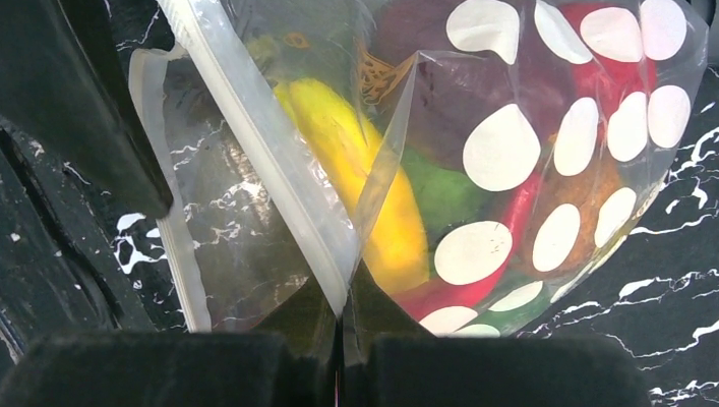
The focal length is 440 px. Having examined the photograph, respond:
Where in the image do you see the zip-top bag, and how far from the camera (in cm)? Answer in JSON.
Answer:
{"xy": [525, 154], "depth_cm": 15.5}

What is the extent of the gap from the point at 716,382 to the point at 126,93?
458 mm

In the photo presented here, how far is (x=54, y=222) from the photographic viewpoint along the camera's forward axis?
0.966ft

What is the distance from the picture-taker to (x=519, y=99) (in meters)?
0.153

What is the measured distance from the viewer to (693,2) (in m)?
0.234

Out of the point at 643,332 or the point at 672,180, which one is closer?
the point at 672,180

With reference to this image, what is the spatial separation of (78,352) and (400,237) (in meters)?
0.120

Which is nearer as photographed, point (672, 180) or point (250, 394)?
point (250, 394)

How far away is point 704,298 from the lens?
1.107 feet

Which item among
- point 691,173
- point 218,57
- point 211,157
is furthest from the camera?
point 691,173

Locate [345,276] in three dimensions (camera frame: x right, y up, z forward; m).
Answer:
(-0.004, -0.018, 0.109)

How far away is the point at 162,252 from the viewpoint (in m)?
0.302

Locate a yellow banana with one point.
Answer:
(361, 170)

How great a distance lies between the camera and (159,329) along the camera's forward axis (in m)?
0.318

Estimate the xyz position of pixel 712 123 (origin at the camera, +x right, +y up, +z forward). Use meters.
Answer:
(0.238, 0.054, 0.301)

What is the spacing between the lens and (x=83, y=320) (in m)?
0.314

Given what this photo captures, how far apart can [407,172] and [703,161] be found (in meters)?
0.273

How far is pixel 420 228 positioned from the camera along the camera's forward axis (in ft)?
0.491

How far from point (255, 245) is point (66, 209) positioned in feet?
0.428
